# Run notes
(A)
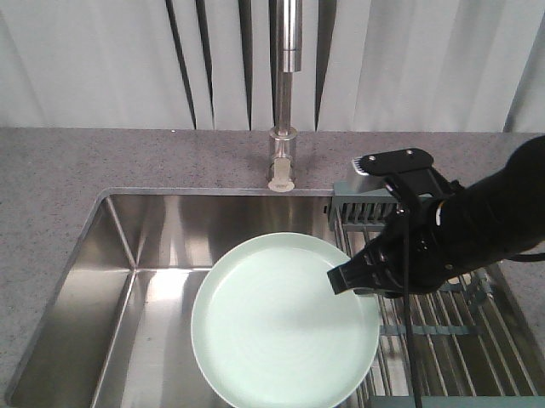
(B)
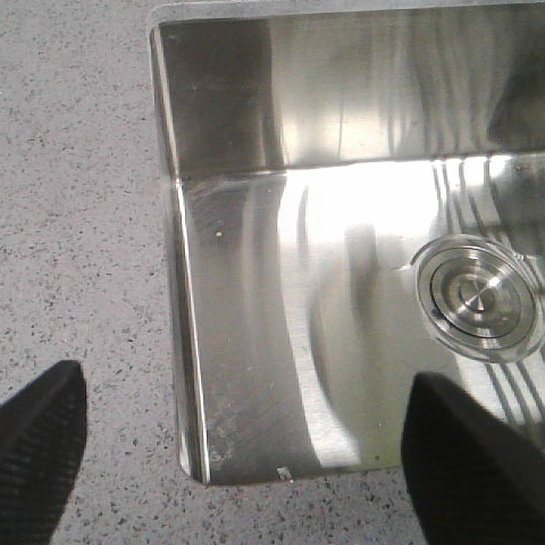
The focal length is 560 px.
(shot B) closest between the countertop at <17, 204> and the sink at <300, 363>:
countertop
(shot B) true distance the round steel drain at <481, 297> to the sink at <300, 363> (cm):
20
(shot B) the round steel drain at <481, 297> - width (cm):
11
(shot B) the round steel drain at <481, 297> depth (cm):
54
